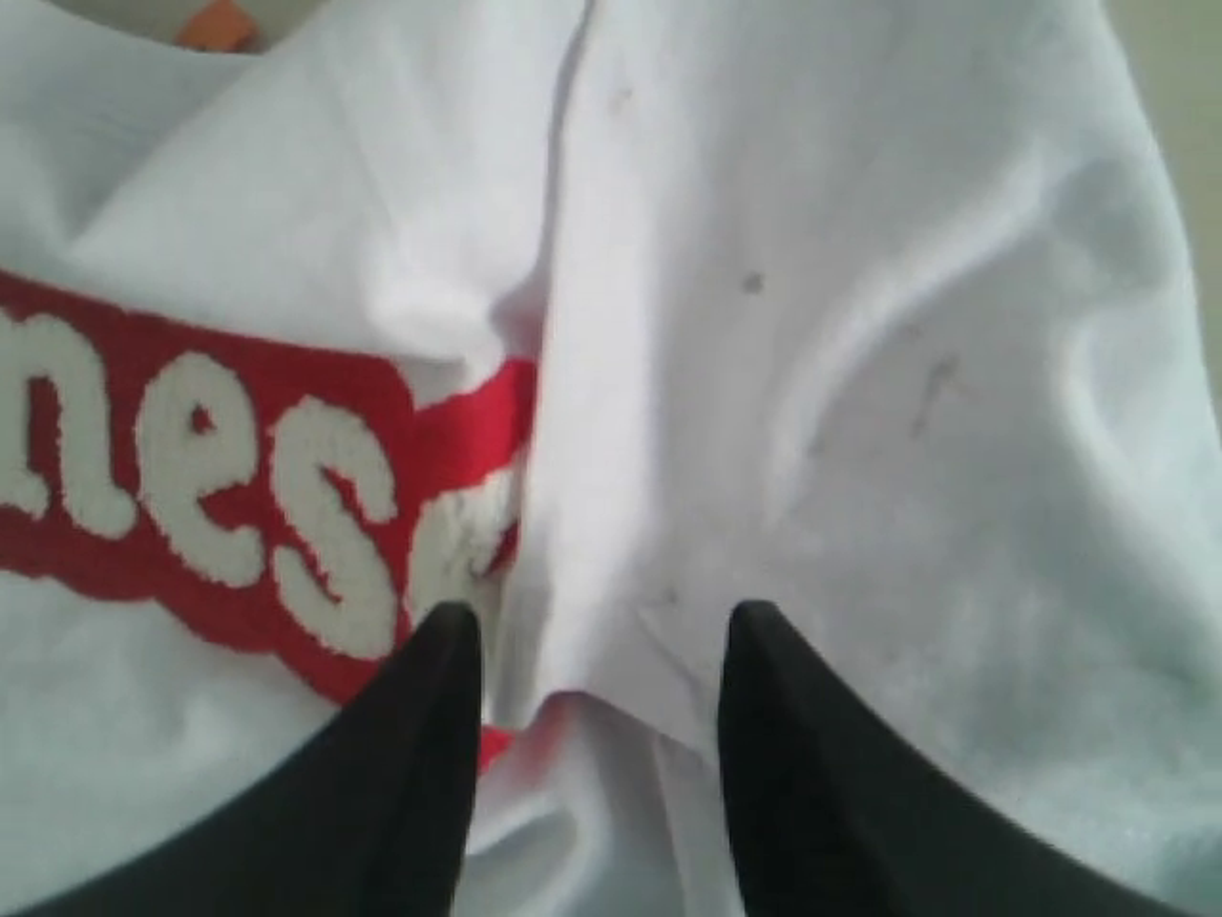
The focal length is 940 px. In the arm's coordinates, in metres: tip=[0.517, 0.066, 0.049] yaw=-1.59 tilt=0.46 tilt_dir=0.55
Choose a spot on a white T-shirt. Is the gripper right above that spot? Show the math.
White T-shirt: pixel (812, 285)
Spot straight below the gripper: (662, 615)
Gap right in the picture: about 0.025 m
Gap up in the picture: about 0.054 m
Picture right, in the arm's axes = (cos(yaw), sin(yaw)) = (cos(-1.59), sin(-1.59)) = (-0.019, -1.000)
Picture up, in the arm's axes = (-sin(yaw), cos(yaw)) = (1.000, -0.019)
Move = gap right * picture right + gap up * picture up = 0.025 * (-0.019, -1.000) + 0.054 * (1.000, -0.019) = (0.054, -0.026) m
Target = tip + move = (0.517, 0.066) + (0.054, -0.026) = (0.571, 0.040) m
Length of the move = sqrt(0.054^2 + (-0.026)^2) = 0.060 m
Lined up (within 0.02 m)? 0.060 >= 0.02, so no
